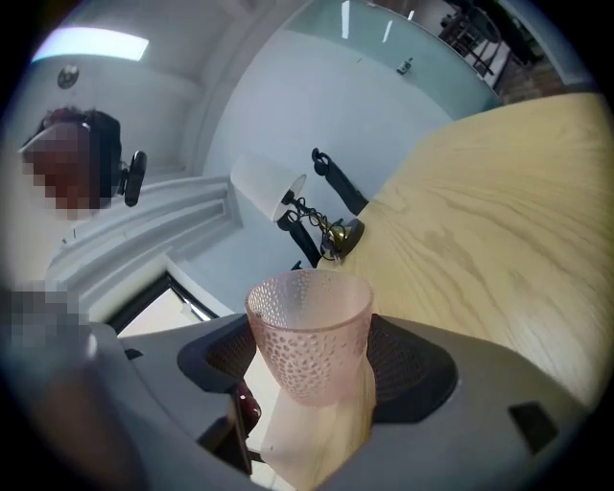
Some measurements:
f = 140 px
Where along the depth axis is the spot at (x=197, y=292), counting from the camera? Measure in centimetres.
105.1
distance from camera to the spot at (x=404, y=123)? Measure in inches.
36.7
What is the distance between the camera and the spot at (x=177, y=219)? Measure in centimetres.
118.3
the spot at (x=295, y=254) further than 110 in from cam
No.
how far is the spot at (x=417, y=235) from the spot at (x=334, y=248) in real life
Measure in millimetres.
208
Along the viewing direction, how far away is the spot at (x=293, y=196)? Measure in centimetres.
39.1
